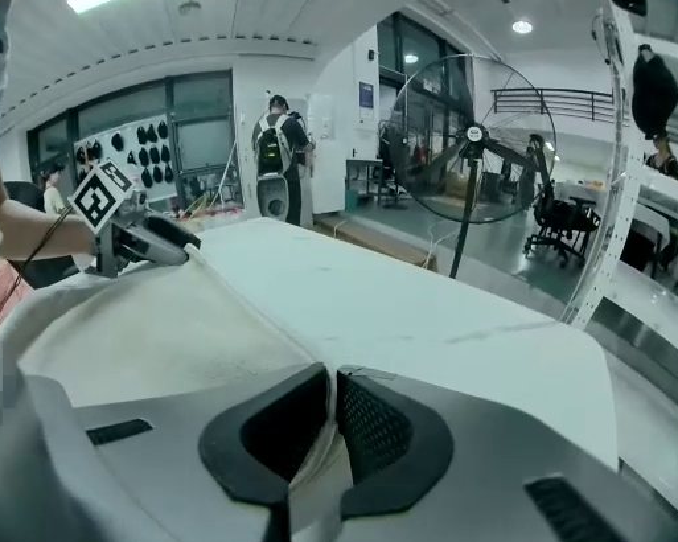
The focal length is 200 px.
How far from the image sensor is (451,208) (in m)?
0.894

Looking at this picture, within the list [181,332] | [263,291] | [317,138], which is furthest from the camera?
[317,138]

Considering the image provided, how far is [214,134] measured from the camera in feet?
7.512

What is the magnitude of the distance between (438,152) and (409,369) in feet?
3.323

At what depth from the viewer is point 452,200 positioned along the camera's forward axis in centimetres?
88.9

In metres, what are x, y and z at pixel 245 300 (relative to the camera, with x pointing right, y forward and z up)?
(-0.089, 0.177, -0.028)

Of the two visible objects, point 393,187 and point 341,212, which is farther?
point 393,187

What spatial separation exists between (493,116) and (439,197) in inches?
17.92

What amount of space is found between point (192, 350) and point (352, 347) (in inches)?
5.15

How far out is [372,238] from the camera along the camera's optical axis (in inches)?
80.10

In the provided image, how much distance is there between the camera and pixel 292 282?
0.234m

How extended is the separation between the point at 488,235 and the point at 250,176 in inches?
113.37

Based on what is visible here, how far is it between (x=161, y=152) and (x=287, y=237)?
3.351 meters

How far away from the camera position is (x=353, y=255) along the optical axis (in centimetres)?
30.3

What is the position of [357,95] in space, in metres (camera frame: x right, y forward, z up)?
(0.328, 2.688, 2.929)

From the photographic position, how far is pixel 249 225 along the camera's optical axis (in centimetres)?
46.8

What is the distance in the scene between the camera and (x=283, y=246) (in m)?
0.338

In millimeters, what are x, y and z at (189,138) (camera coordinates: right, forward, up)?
(-2153, 2139, 1928)

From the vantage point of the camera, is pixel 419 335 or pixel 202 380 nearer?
pixel 202 380

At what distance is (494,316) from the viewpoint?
17.1 centimetres

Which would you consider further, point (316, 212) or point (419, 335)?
point (316, 212)

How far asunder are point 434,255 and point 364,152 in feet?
8.200

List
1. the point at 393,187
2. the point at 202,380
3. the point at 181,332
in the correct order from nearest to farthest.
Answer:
the point at 202,380, the point at 181,332, the point at 393,187
